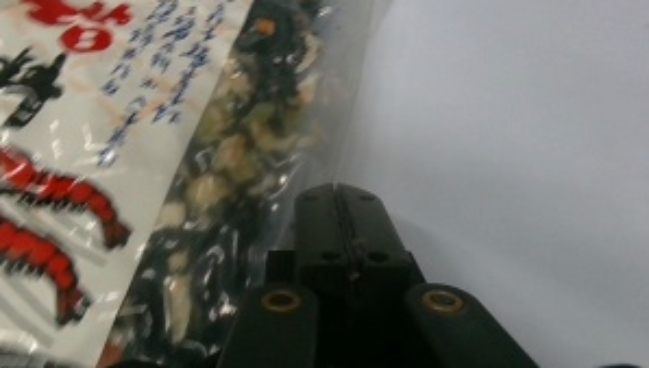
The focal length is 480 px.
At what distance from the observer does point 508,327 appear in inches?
4.56

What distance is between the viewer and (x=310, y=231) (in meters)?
0.09

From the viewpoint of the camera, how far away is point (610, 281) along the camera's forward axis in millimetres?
123

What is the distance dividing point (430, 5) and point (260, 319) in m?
0.13

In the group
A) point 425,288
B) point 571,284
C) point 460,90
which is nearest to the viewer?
point 425,288

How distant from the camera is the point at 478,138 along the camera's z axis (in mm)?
139

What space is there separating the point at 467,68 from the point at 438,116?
20 mm

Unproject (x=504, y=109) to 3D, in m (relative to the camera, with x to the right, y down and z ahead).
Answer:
(0.052, -0.021, 0.143)

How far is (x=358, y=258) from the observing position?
3.10 inches

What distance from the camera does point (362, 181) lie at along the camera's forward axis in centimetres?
13.1

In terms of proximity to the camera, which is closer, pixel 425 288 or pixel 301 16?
pixel 425 288

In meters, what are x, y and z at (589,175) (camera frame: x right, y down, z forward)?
(0.072, -0.002, 0.136)

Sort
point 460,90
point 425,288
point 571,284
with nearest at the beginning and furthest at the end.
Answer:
point 425,288
point 571,284
point 460,90

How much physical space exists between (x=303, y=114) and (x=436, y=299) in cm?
7.7

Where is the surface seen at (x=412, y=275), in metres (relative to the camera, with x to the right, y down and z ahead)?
(0.015, 0.015, 0.080)

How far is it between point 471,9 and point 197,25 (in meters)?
0.09

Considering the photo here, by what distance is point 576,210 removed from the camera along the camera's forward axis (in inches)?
5.16

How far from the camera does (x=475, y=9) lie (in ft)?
0.52

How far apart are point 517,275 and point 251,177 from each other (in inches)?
2.79

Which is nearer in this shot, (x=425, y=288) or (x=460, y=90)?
(x=425, y=288)

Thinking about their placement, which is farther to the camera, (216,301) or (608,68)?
(608,68)

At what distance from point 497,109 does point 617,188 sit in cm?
3.8

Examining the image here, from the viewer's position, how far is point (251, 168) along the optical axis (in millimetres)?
116
